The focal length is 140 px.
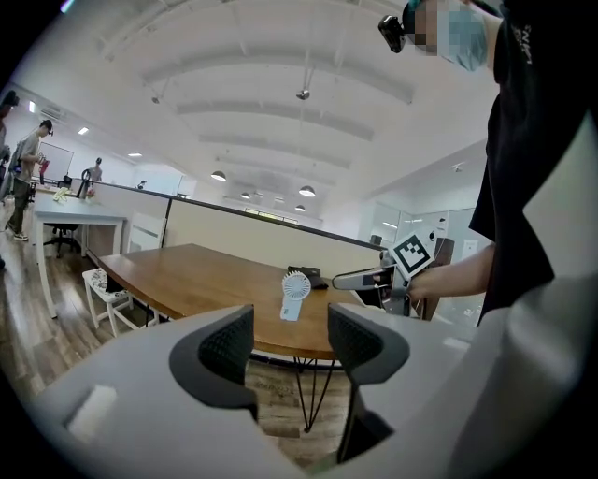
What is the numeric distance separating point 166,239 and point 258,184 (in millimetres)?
6265

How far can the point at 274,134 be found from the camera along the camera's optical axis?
3.42m

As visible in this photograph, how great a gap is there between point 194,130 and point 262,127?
236.7cm

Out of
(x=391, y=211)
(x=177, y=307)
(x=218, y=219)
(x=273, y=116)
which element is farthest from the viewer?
(x=391, y=211)

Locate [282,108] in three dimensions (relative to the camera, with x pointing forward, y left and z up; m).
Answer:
(2.553, 0.340, 2.987)

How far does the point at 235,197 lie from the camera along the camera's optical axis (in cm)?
619.7

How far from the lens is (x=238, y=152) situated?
4379mm

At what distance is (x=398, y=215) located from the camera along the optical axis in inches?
142.79

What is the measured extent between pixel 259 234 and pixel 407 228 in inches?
178.98

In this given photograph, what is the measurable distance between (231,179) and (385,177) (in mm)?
6344

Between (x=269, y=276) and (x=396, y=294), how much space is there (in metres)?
0.55

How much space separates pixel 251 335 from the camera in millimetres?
100

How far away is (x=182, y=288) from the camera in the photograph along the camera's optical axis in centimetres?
32.9

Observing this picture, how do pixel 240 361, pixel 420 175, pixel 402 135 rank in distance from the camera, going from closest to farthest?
1. pixel 240 361
2. pixel 420 175
3. pixel 402 135

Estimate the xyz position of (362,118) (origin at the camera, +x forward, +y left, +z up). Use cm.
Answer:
(237.9, -141.4, 262.3)

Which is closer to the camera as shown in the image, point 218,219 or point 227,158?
point 218,219

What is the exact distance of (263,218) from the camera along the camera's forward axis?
835 millimetres

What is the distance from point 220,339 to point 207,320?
0.01 m

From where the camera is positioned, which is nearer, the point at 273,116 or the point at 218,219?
the point at 218,219

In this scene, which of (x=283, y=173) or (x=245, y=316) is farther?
(x=283, y=173)

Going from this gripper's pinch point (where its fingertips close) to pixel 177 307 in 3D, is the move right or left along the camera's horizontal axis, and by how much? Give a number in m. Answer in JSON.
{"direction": "left", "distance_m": 0.286}

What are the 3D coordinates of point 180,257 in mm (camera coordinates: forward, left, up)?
(533, 532, -91)

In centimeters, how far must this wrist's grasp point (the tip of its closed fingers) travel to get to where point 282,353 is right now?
23.9

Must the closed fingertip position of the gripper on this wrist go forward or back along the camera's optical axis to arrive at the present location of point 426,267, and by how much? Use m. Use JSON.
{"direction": "forward", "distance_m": 0.089}

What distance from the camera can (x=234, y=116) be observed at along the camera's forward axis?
284.4 cm

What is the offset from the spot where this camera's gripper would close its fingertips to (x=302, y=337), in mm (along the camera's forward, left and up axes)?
(181, -3, -180)

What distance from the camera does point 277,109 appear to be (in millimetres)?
2618
